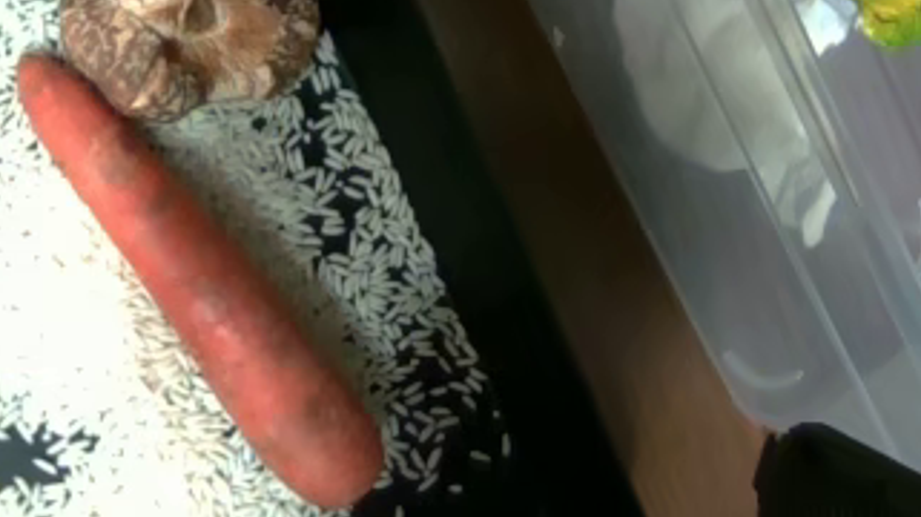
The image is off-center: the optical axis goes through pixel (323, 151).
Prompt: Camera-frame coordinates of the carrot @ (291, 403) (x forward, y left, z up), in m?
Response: (0.223, 0.008, -0.060)

